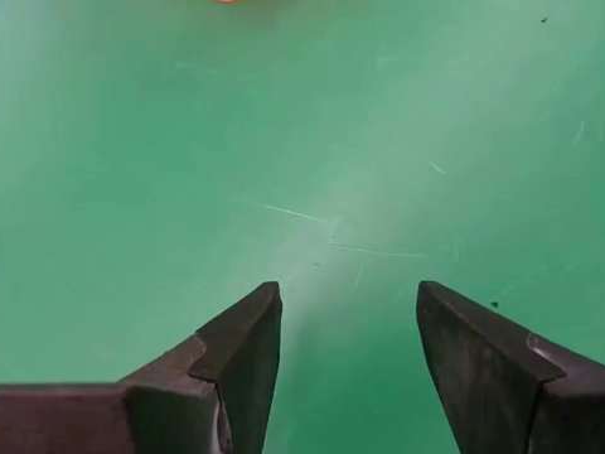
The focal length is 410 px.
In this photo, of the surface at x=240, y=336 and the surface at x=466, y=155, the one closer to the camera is the surface at x=240, y=336.
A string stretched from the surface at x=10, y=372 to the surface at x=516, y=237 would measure 19.7 centimetres.
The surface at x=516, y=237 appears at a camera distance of 15.4 centimetres.
